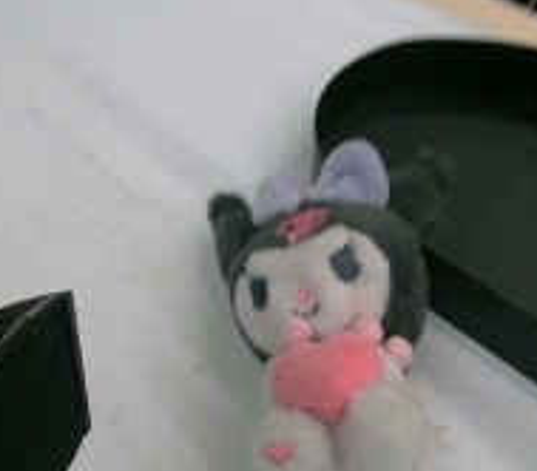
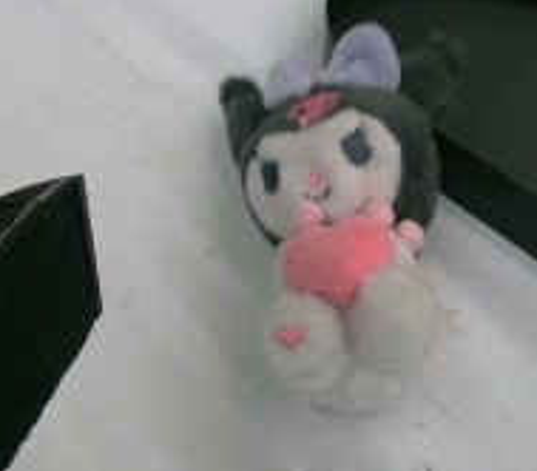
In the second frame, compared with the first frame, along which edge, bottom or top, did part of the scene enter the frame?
bottom
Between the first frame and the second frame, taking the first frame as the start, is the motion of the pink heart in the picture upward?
yes
